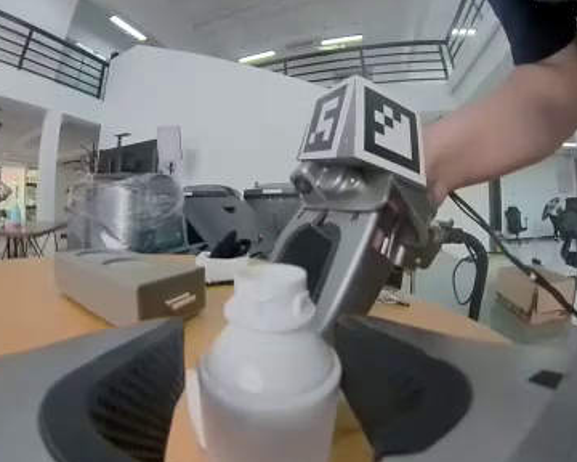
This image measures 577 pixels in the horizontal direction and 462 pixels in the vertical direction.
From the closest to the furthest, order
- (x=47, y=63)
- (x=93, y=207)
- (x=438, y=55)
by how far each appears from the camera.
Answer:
(x=93, y=207) → (x=47, y=63) → (x=438, y=55)

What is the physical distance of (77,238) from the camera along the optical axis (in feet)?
4.33

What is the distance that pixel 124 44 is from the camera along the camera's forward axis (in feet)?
16.97

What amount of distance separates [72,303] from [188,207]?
30.80 inches

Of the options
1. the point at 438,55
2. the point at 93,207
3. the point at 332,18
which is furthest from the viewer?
the point at 332,18

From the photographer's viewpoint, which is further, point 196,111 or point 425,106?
point 425,106

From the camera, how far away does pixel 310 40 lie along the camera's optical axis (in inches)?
269.03

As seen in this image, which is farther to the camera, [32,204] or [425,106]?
[32,204]

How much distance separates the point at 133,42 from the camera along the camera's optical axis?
5214 mm

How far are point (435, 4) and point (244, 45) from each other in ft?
20.94

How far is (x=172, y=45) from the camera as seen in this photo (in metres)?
5.39

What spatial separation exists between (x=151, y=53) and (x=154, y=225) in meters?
4.17

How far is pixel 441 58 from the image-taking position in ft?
12.83

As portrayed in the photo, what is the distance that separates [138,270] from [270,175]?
279.8 centimetres

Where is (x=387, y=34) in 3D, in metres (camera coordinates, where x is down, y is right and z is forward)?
(-6.370, 3.519, 6.291)

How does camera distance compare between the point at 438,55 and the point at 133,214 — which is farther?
the point at 438,55

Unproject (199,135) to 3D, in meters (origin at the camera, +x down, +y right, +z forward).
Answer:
(-1.418, -1.321, 3.254)

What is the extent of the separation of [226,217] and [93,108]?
4.96 metres

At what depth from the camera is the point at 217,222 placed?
3.861 ft

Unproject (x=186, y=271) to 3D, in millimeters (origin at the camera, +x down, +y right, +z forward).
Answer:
(69, -162, 368)

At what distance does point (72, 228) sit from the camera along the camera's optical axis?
1334 millimetres

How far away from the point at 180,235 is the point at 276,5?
7.53 m

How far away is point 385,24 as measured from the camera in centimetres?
584.5
